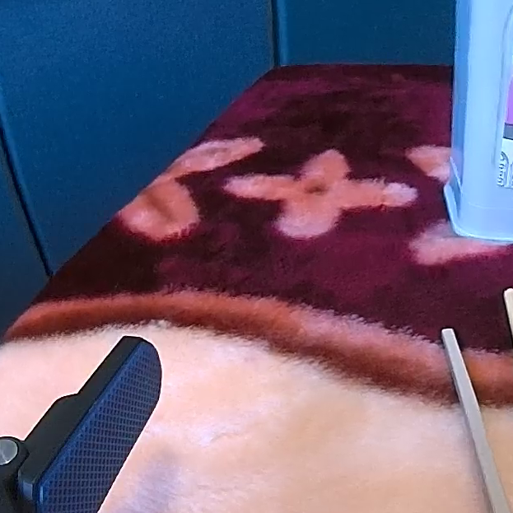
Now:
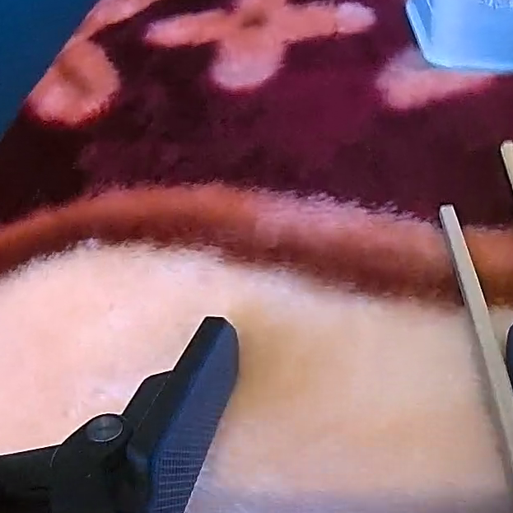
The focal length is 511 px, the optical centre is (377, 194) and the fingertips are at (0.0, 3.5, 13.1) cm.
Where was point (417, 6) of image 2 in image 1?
[452, 187]
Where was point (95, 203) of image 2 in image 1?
[168, 297]
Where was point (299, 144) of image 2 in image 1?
[341, 282]
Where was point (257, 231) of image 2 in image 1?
[298, 334]
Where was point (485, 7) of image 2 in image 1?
[503, 187]
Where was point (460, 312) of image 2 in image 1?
[454, 407]
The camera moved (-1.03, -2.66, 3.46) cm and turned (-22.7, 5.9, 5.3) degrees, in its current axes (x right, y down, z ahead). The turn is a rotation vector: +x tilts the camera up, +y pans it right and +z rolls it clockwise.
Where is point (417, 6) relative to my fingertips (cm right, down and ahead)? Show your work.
Same point in image 1: (452, 187)
Lens distortion: too large to triangulate
Depth by eye ~ 21.3 cm
Right of the camera ~ 1.8 cm
Down from the camera ~ -8.3 cm
From the fingertips = (right, down, depth) - fingertips = (1.8, -8.3, 21.3) - (0.0, 3.5, 13.1) = (1.8, -11.8, 8.2) cm
Between the fingers? no
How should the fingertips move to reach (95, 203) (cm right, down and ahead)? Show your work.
Same point in image 1: (168, 297)
Lens distortion: too large to triangulate
Depth by eye ~ 14.2 cm
Right of the camera ~ -8.8 cm
Down from the camera ~ 0.3 cm
From the fingertips = (right, down, depth) - fingertips = (-8.8, 0.3, 14.2) - (0.0, 3.5, 13.1) = (-8.8, -3.2, 1.1) cm
Between the fingers? no
